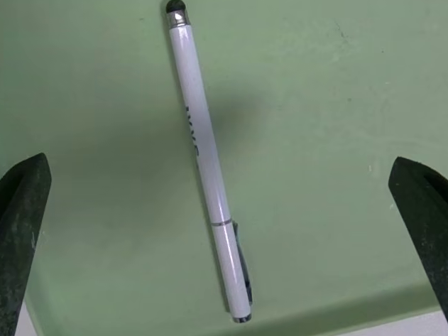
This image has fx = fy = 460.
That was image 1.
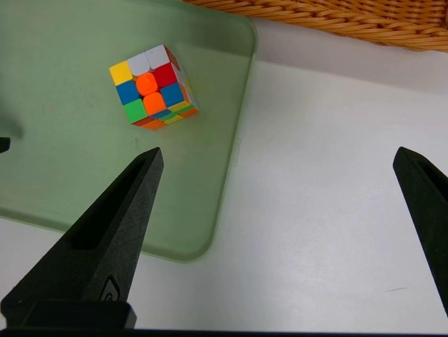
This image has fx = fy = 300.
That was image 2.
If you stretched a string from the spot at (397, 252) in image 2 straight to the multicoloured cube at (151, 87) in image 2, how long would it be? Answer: I'd say 29.4 cm.
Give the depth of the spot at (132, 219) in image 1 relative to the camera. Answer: 19.9 cm or so.
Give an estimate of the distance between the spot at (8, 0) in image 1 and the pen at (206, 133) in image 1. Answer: Around 9.7 cm, point to point.
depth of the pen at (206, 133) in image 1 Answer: It's about 19.3 cm away.
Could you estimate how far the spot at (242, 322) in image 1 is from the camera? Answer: It's 20.4 cm away.
